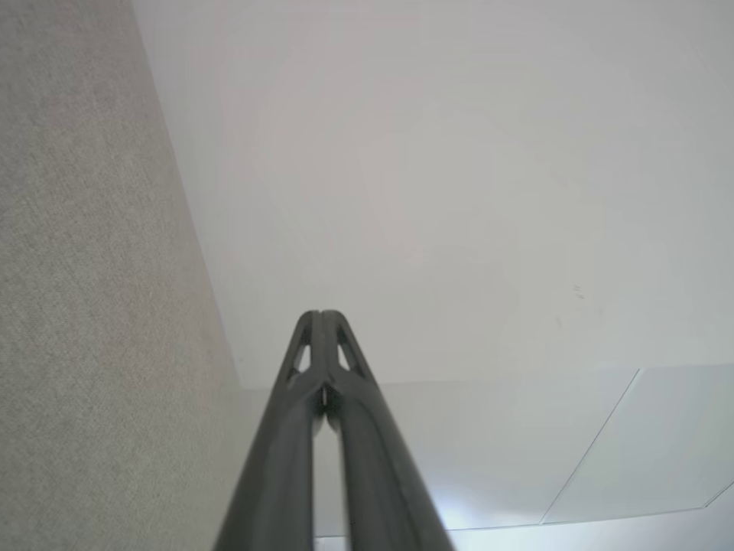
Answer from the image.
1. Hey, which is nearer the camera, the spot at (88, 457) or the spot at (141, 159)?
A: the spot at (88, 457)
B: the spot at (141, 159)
A
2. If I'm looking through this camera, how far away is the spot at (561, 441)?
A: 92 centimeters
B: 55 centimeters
A
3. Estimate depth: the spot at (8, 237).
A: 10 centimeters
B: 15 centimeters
B
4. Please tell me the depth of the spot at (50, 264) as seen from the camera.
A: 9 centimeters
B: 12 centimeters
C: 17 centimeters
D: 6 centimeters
C
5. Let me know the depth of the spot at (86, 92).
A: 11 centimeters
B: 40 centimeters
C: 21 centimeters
C
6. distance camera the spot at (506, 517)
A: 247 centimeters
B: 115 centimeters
B
